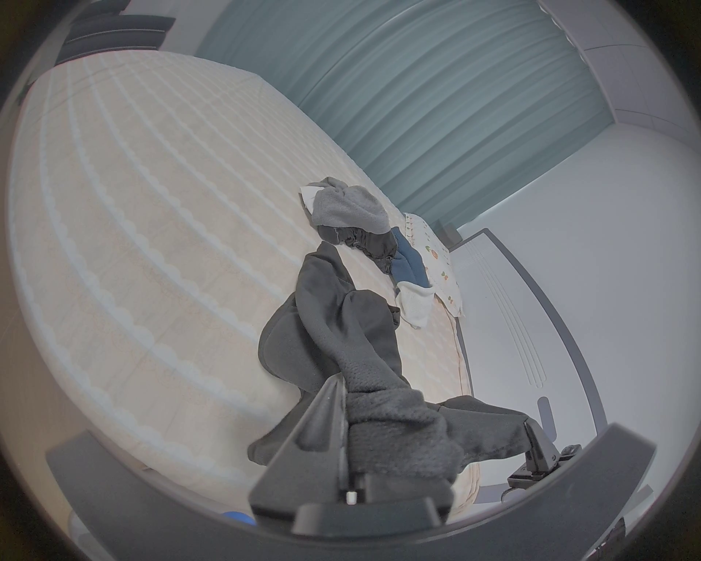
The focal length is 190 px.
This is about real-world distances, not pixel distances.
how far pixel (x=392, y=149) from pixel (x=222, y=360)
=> Approximately 164.0cm.
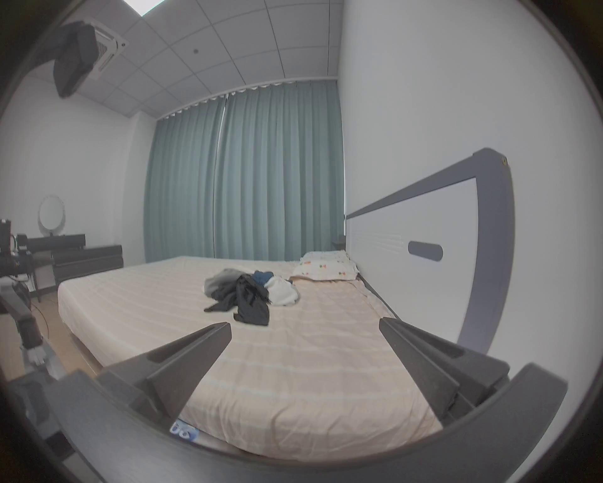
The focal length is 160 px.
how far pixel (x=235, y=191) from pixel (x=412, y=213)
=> Approximately 204.3cm.
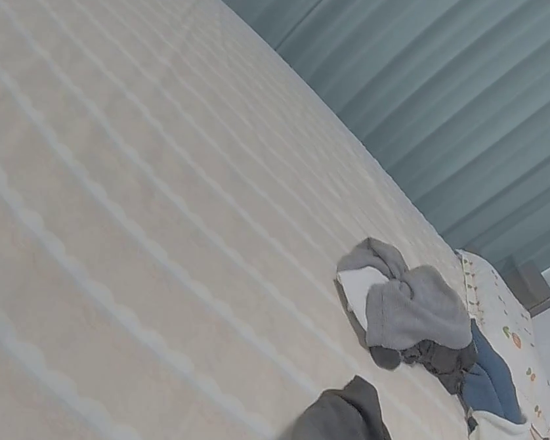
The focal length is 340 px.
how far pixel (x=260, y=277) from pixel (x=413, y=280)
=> Approximately 23.8cm.
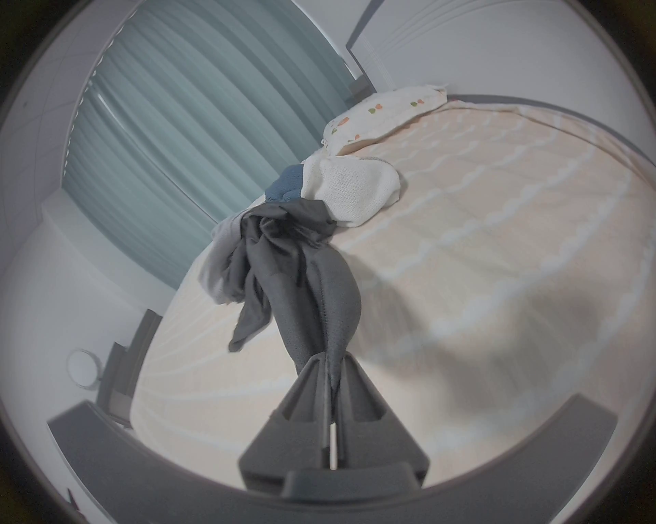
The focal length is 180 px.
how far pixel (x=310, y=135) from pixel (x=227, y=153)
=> Approximately 68.5cm.
